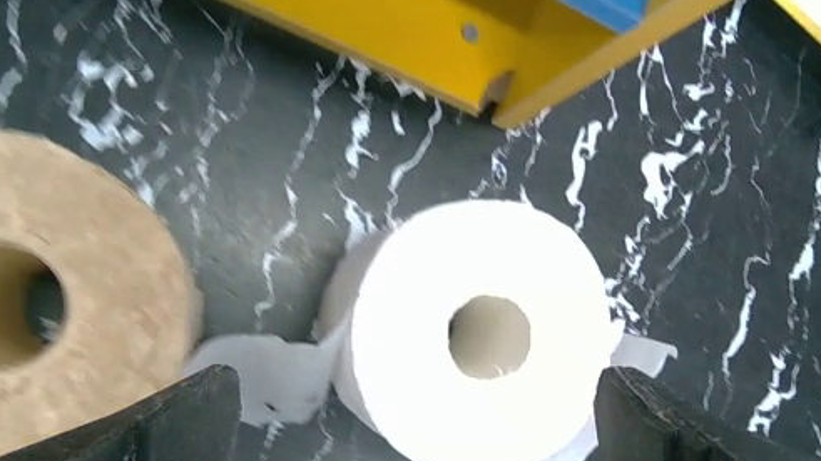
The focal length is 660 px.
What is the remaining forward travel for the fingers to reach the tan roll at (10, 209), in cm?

Looks like 7.0cm.

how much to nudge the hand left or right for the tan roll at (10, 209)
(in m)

Close to 0.127m to the left.

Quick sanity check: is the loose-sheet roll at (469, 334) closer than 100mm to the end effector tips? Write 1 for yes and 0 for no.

0

